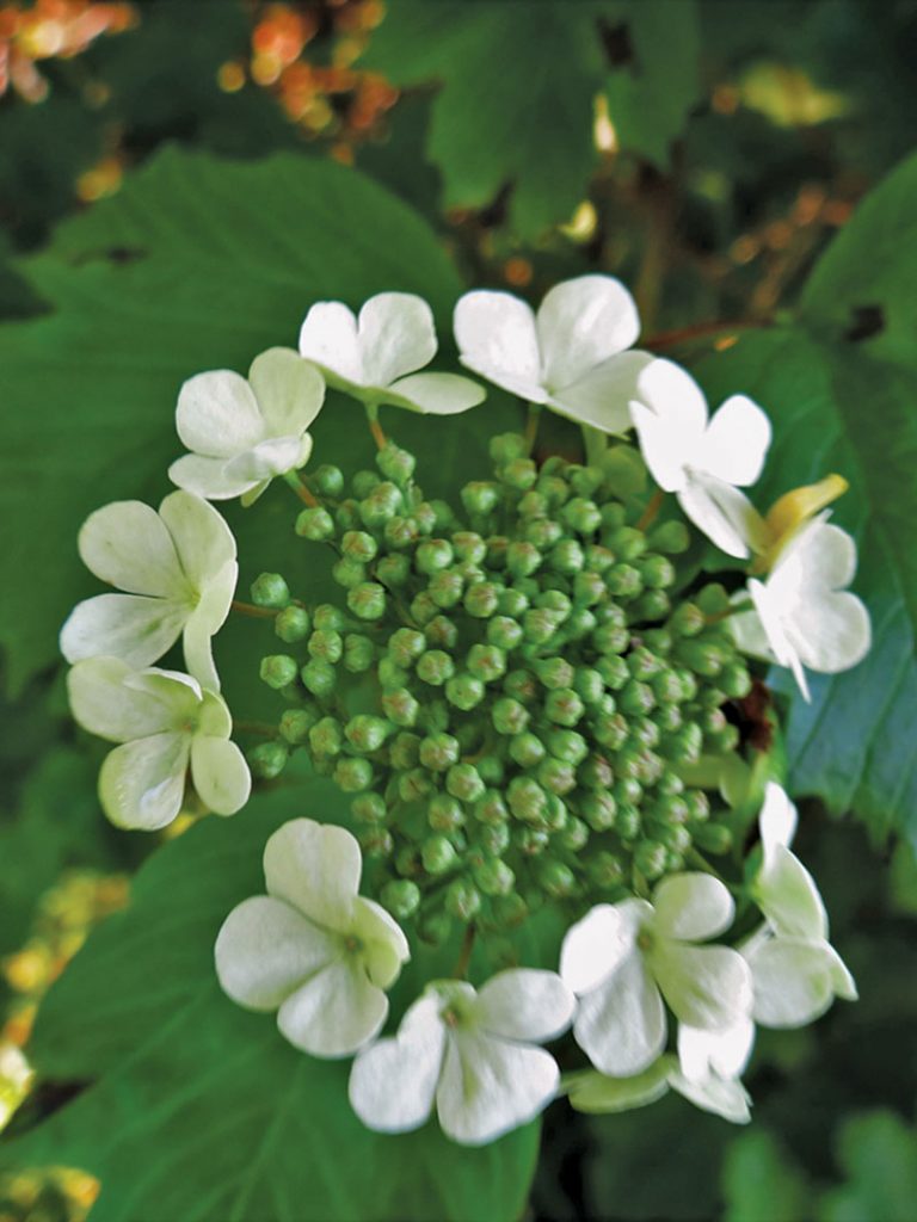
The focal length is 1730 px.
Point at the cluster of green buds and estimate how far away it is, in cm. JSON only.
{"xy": [505, 687], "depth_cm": 15.4}
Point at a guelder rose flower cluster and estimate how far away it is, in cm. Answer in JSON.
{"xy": [490, 709], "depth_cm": 15.5}
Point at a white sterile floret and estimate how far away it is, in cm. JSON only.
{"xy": [791, 930], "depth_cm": 15.4}
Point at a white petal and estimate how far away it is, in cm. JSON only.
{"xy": [400, 1072], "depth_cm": 14.7}
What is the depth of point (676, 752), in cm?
15.6
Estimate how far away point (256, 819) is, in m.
0.182
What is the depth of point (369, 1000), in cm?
14.6
